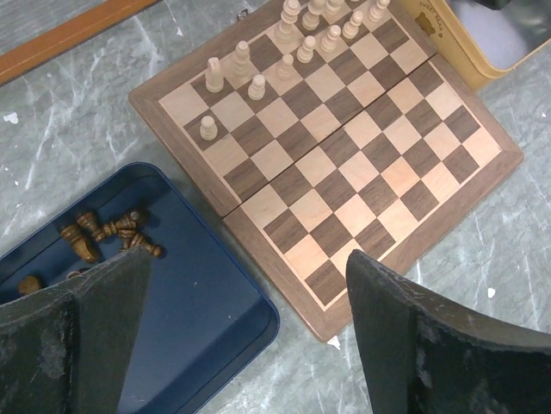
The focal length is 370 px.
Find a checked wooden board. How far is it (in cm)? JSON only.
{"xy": [348, 164], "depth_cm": 35.6}
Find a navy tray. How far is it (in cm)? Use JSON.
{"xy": [208, 327], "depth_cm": 33.9}
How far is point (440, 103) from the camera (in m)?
0.380
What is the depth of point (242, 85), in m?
0.354
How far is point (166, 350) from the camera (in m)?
0.332
